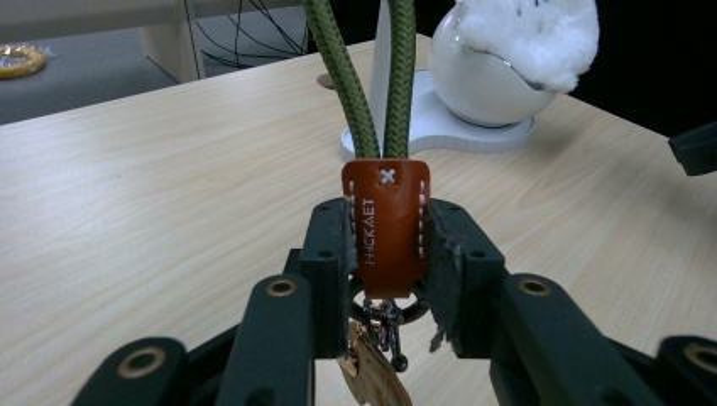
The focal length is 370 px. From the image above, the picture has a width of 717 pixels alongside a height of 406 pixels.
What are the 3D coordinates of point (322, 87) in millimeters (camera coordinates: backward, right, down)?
(-429, -43, -136)

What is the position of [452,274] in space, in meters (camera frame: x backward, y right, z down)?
(-0.079, 0.020, 0.015)

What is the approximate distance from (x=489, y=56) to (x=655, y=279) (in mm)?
214

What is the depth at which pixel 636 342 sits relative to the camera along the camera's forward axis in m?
0.227

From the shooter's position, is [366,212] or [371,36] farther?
[371,36]

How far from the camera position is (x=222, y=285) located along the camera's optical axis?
0.223m

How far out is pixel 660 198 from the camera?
13.47 inches

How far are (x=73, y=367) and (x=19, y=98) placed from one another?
176.6 cm

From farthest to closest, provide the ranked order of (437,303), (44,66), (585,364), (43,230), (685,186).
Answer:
1. (44,66)
2. (685,186)
3. (43,230)
4. (437,303)
5. (585,364)

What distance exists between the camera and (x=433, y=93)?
1.358 ft

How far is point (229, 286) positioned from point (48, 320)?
0.093 m

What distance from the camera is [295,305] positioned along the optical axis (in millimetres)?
65

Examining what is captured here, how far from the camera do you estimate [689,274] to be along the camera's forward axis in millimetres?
275

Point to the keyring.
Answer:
(384, 224)

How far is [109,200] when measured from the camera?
26.2 cm

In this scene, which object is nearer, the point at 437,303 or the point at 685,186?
the point at 437,303

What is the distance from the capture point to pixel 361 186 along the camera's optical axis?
0.316ft

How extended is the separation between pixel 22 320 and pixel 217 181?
5.54 inches
